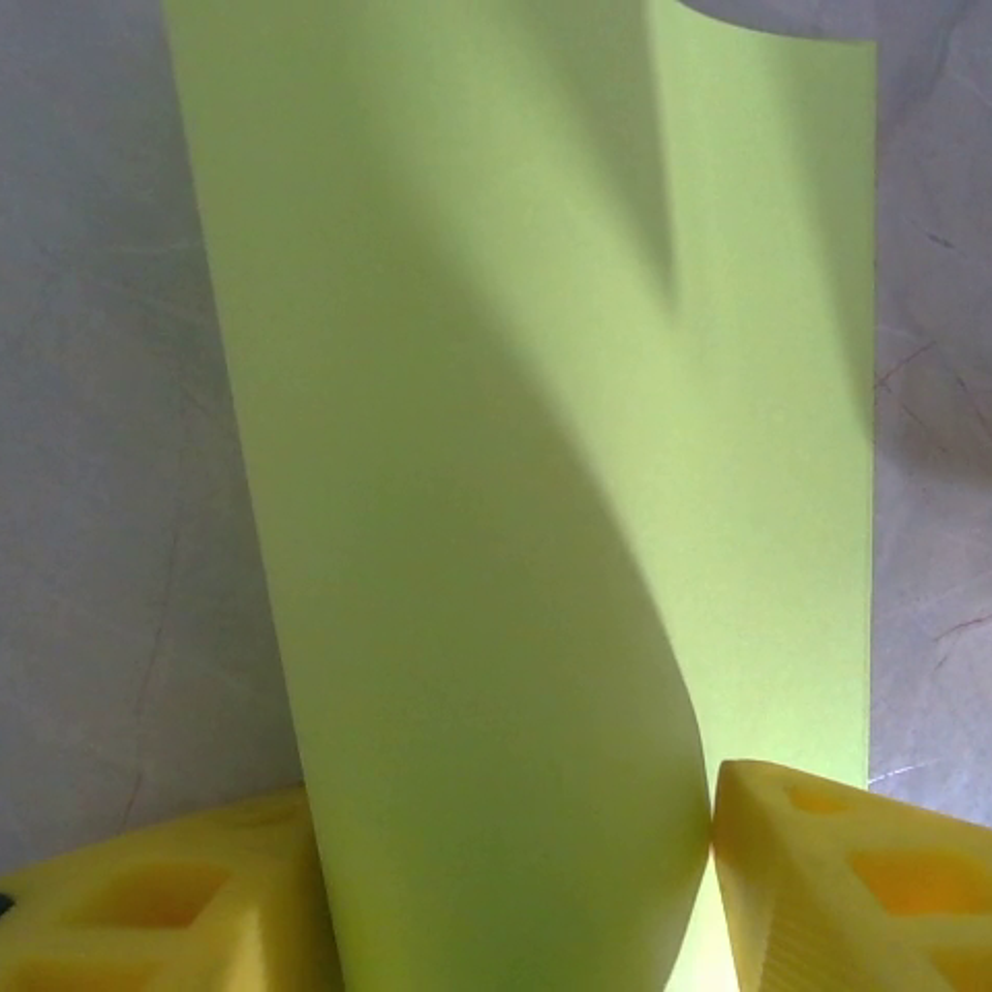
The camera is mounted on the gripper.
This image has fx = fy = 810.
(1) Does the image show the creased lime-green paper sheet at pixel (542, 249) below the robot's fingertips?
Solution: no
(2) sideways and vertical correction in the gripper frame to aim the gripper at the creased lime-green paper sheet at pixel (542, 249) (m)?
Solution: right: 0.001, up: 0.060
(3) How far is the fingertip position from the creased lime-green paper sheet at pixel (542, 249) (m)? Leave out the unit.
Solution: 0.061
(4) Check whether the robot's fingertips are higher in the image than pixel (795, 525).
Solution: no
